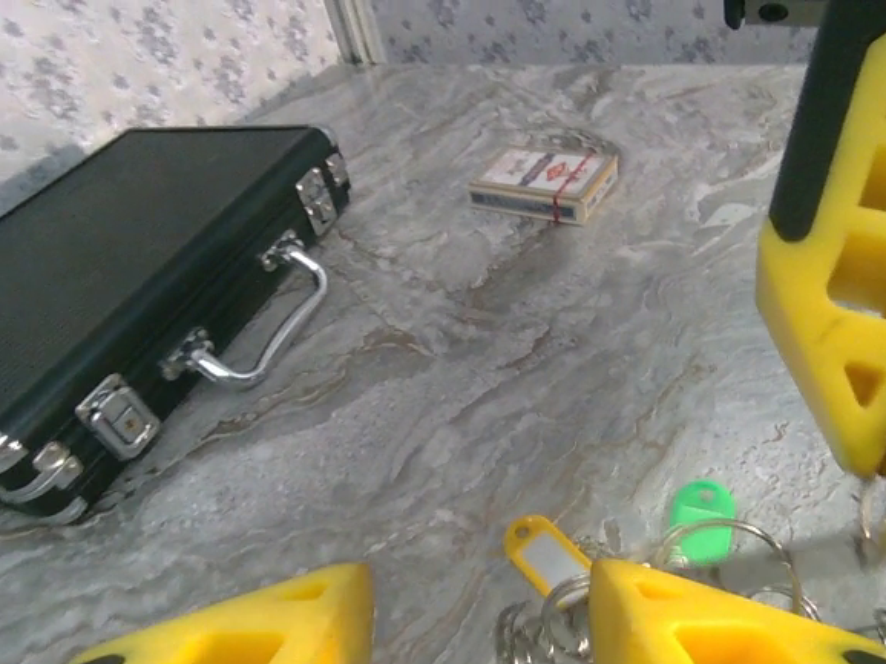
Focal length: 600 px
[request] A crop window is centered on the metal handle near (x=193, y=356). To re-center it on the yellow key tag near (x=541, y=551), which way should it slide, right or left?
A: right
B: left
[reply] A
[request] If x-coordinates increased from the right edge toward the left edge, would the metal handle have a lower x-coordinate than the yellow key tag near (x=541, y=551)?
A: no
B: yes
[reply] A
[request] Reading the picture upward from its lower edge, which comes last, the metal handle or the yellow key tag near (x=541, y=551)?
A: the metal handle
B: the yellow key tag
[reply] A
